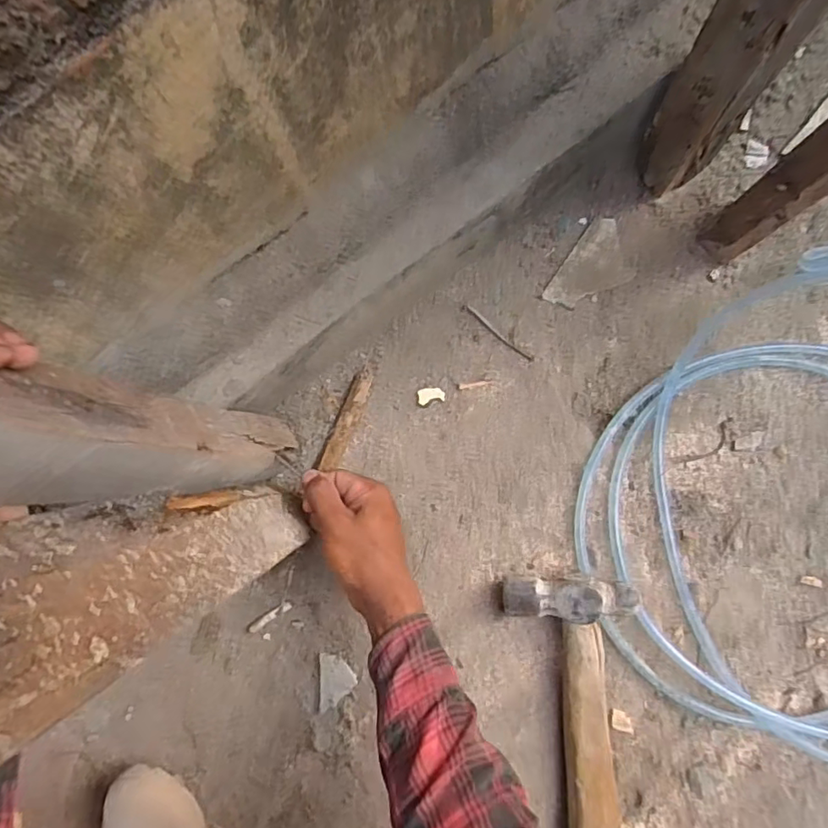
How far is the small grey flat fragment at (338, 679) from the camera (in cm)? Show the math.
Endpoints: (324, 652), (324, 713)
True size ≈ 5.4 cm
Size in the image = 713 - 652 = 61 px
Focal length ≈ 570 px
Depth = focal length * true size / size in the image = 570 * 5.4 / 61 = 50.5 cm
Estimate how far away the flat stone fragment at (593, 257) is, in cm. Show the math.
Endpoints: (614, 218), (553, 304)
True size ≈ 10.3 cm
Size in the image = sqrt((614 - 553)^2 + (304 - 218)^2) = 105 px
Depth = focal length * true size / size in the image = 570 * 10.3 / 105 = 55.9 cm
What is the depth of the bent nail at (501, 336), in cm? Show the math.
Endpoints: (463, 305), (532, 362)
True size ≈ 8.4 cm
Size in the image = sqrt((532 - 463)^2 + (362 - 305)^2) = 89 px
Depth = focal length * true size / size in the image = 570 * 8.4 / 89 = 53.8 cm
